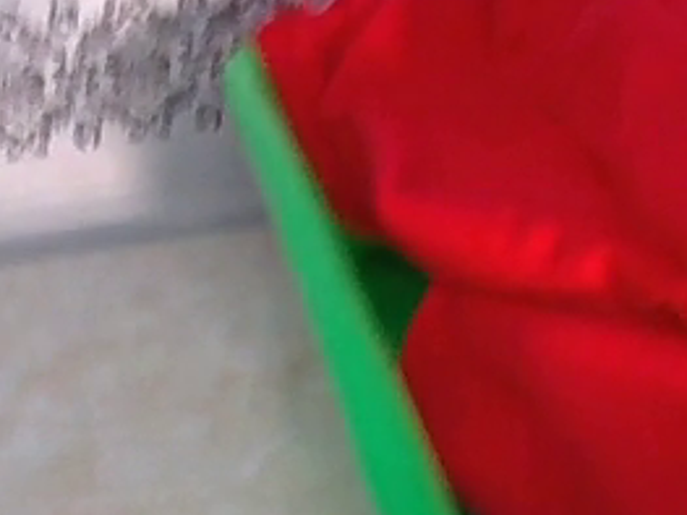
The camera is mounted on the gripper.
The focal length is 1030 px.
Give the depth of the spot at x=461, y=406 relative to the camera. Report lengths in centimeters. 26.8 cm.
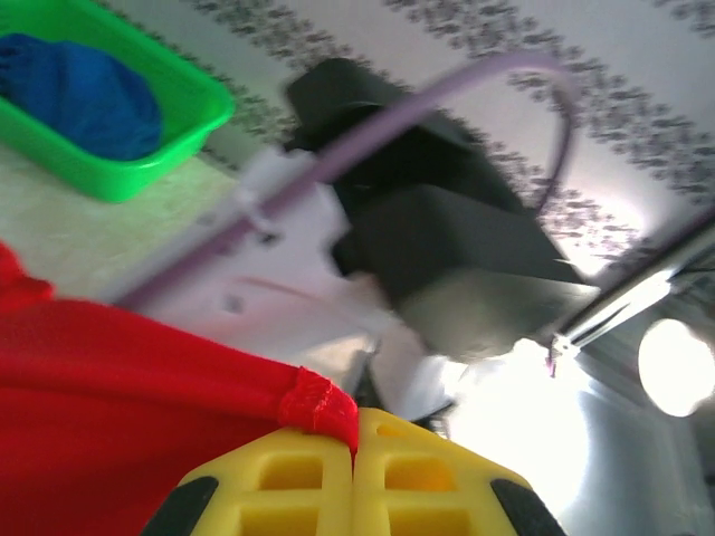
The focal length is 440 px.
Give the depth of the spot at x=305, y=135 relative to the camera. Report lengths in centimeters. 13.9 cm.
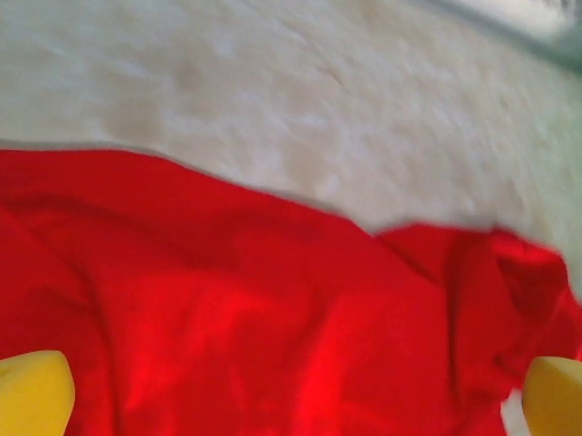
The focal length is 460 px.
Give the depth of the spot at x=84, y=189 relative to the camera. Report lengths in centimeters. 27.0 cm.
